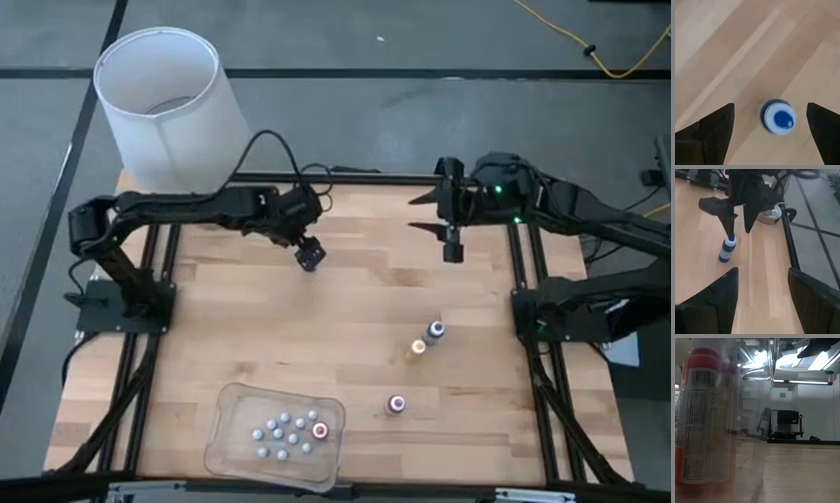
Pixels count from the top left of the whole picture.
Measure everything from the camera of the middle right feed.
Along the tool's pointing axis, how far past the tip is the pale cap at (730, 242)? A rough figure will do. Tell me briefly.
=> About 11 inches.
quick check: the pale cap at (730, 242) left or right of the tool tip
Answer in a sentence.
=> The answer is left.
